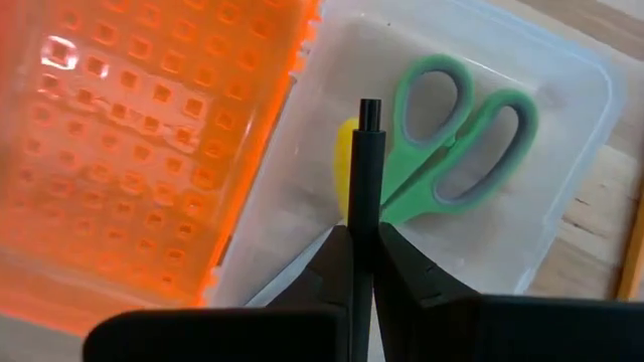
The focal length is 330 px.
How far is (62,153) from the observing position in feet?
0.576

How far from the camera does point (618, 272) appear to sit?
0.597ft

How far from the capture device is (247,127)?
17.5 centimetres

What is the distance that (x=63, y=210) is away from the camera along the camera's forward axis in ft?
0.590

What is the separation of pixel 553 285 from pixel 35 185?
0.969 feet

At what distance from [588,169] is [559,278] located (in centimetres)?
6.3

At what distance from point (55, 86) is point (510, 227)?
258mm

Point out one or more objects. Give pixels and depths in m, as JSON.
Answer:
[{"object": "thin black pen", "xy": [362, 202], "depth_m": 0.098}]

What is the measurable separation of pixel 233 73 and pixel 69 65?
8.7 cm

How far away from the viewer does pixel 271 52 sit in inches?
6.63

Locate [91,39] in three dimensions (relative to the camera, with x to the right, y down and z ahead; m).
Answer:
(-0.123, -0.073, 0.167)

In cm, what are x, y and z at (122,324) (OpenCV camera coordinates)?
(-2.2, 1.6, 3.5)

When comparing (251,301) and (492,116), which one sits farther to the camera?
(251,301)

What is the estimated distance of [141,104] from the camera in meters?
0.173

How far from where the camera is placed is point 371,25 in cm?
16.7

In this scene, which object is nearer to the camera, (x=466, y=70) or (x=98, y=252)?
(x=466, y=70)

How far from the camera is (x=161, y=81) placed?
0.171 metres
